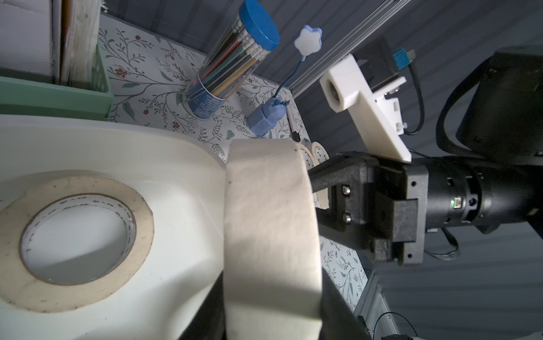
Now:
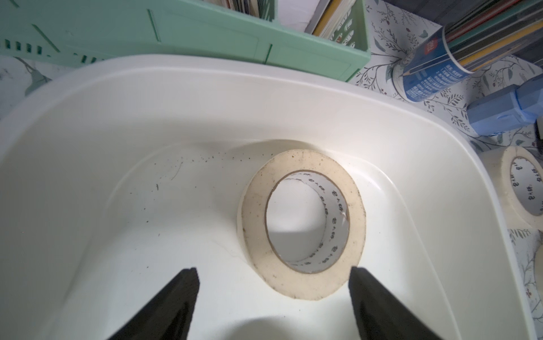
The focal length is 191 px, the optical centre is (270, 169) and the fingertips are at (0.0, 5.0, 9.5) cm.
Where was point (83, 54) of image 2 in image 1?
out of view
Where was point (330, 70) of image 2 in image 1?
[85, 107]
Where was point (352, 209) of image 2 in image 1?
[137, 213]
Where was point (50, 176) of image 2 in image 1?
out of view
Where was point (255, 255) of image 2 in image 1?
[9, 292]
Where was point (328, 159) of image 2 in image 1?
[103, 179]
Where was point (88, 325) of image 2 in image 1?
out of view
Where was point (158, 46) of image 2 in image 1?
out of view
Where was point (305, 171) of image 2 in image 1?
[77, 195]
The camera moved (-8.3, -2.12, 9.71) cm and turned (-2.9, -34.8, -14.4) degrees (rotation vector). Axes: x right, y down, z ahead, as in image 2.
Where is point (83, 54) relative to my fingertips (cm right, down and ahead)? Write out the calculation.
Match in image 1: out of view, so can't triangulate
Estimated depth ≈ 15.5 cm
Right of the camera ≈ -15.3 cm
Down from the camera ≈ -8.7 cm
From the fingertips = (right, down, depth) - fingertips = (-15.3, -8.7, 15.5) - (0.0, 5.0, 9.5) = (-15.3, -13.7, 6.0) cm
Would the fingertips close on that exact spot? no
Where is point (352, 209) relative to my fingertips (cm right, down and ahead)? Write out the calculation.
Match in image 1: (137, 213)
Lens distortion: small
Corrected for the turn = (137, 213) rotated by (2.9, 34.8, 14.4) degrees = (265, 181)
Parallax in x = 265 - 352 = -87 px
Pixels from centre = 265 - 270 = -5 px
Depth = (focal length * move right - pixels from centre * move ahead) / parallax = (191 * (-8.3) - (-5) * 9.71) / (-87) = (-1585.3 - (-48.55)) / (-87) = -1536.75 / (-87) = 17.7 cm
Right of the camera ≈ 7.5 cm
Down from the camera ≈ 3.5 cm
From the fingertips = (right, down, depth) - fingertips = (7.5, 3.5, 17.7) - (0.0, 5.0, 9.5) = (7.5, -1.5, 8.2) cm
Would the fingertips close on that exact spot? no
